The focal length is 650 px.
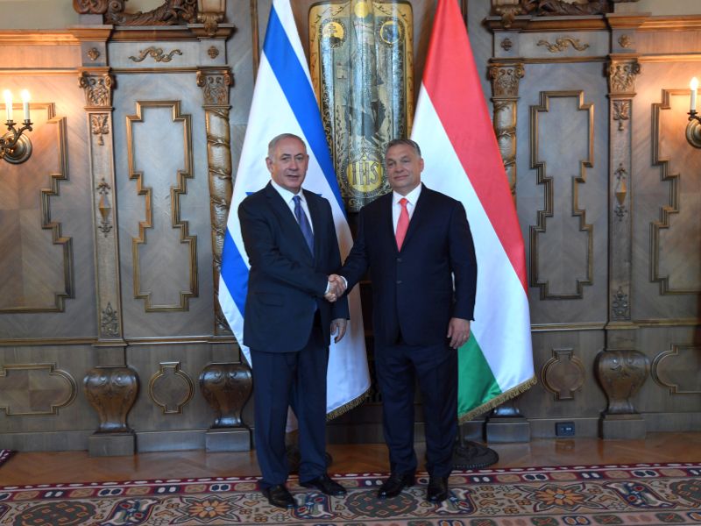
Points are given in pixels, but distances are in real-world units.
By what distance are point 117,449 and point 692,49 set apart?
414 centimetres

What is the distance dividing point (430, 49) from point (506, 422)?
2.18 metres

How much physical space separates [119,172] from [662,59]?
3.28 meters

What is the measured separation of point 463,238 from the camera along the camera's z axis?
2.87 m

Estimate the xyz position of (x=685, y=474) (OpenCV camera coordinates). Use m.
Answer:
(1.67, 1.06, 3.22)

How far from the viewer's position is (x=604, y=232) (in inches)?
153

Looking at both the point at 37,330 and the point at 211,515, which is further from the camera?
the point at 37,330

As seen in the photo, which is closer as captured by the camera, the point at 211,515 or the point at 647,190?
the point at 211,515

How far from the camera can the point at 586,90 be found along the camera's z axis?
3826mm

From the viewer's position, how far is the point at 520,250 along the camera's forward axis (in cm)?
341

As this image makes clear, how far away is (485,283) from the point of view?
340 cm

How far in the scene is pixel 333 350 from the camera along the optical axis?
3.49 metres

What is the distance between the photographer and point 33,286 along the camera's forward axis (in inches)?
151

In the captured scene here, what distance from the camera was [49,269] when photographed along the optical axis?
3.85 m

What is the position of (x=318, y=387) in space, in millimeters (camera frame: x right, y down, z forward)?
(-152, 593, 3068)

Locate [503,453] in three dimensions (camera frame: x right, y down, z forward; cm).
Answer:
(86, 107, 364)

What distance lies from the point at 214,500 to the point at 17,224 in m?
2.03

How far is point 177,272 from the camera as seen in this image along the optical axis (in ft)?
12.6

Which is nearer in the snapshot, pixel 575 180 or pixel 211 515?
pixel 211 515

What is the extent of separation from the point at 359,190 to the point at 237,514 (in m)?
1.87

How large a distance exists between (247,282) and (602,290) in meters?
2.15
